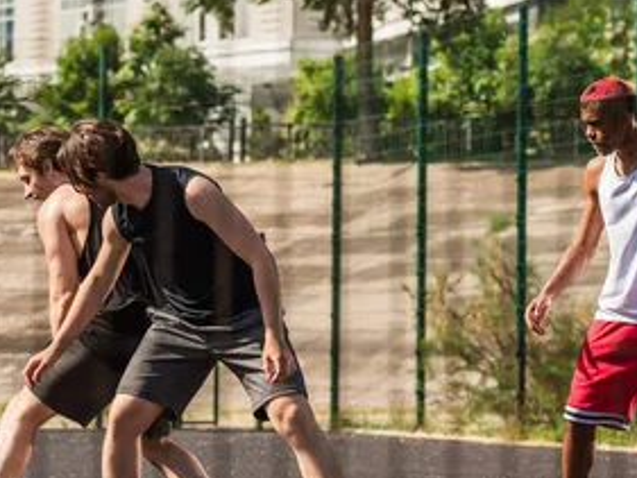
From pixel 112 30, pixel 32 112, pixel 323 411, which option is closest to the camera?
pixel 323 411

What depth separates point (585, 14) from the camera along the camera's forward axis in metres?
42.4

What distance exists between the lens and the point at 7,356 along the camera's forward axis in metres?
26.3

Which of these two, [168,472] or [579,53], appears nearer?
[168,472]

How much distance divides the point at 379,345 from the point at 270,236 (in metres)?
5.80

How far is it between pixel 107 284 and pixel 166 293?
210 millimetres

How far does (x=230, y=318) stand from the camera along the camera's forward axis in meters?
8.59

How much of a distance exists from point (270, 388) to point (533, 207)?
2408cm

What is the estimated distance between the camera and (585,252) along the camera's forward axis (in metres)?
9.73

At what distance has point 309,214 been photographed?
33.6m

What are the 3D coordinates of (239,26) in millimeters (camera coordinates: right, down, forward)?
(-1996, -5365, 66758)

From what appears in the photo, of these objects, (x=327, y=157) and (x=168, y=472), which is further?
(x=327, y=157)

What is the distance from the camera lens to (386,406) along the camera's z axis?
75.0ft

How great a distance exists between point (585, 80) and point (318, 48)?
41.2m

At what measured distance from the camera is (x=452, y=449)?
16423 mm

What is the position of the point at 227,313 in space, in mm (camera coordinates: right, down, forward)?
(-293, 242, 8583)

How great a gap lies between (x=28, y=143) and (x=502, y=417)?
29.2 ft

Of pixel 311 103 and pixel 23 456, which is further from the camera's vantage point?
pixel 311 103

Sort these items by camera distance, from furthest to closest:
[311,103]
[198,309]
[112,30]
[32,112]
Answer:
[112,30]
[311,103]
[32,112]
[198,309]

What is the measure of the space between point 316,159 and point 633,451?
18.5m

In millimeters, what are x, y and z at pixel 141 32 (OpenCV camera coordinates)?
(-3861, -4509, 57856)

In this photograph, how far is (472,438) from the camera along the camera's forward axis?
57.4 ft

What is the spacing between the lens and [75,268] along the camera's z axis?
8.99 meters
